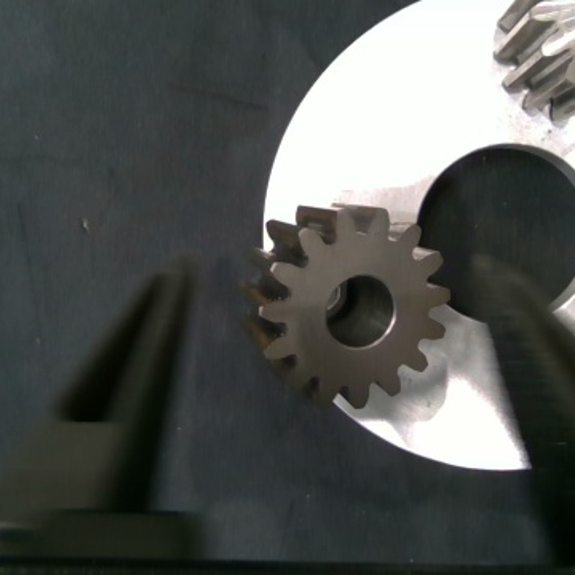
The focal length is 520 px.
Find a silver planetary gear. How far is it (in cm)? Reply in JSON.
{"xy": [329, 256], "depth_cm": 11.5}
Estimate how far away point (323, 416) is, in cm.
16.2
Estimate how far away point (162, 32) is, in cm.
15.4
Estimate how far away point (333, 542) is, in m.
0.166
